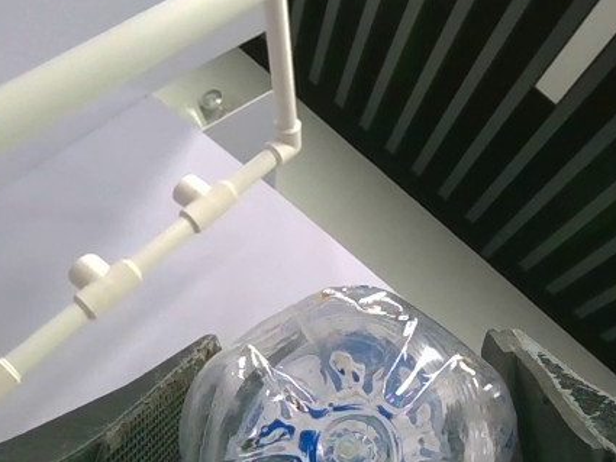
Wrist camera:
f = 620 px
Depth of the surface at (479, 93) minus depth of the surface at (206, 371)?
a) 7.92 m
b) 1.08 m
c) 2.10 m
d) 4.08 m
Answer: c
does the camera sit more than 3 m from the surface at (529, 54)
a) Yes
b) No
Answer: b
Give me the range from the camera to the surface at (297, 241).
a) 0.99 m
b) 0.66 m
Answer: a
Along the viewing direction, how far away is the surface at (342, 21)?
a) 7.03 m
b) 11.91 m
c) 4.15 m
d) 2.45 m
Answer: d
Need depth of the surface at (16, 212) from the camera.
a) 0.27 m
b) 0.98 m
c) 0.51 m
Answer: b
